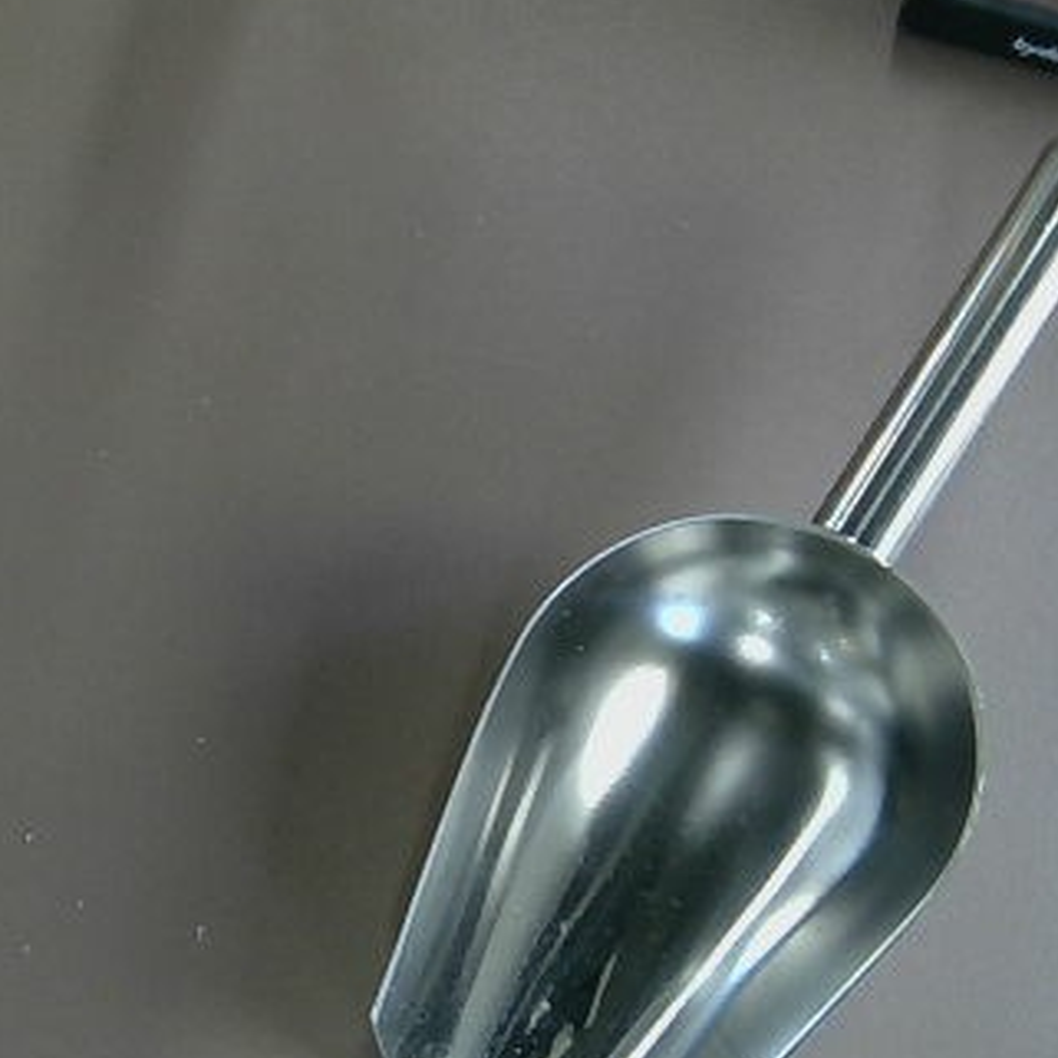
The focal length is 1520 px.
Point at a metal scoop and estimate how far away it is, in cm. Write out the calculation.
Pixel: (716, 792)
Edge pixels: (618, 546), (974, 746)
Apparent size = sqrt((974 - 618)^2 + (746 - 546)^2) = 408 px
Physical size ≈ 8.0 cm
Depth = focal length * physical size / apparent size = 1520 * 8.0 / 408 = 29.8 cm
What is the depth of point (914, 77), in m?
0.360
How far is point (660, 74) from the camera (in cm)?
35.9
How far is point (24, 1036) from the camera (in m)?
0.331
